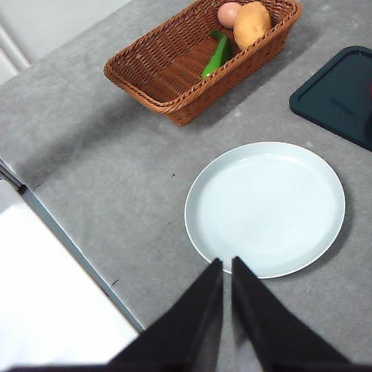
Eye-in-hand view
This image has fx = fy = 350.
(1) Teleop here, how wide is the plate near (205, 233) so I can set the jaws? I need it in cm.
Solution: I'd put it at 18.4 cm.
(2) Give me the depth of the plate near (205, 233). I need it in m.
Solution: I'd say 0.409 m.
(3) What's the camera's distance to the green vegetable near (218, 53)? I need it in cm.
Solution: Close to 54.5 cm.
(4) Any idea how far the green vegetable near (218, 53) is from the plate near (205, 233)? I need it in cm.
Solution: 29.5 cm
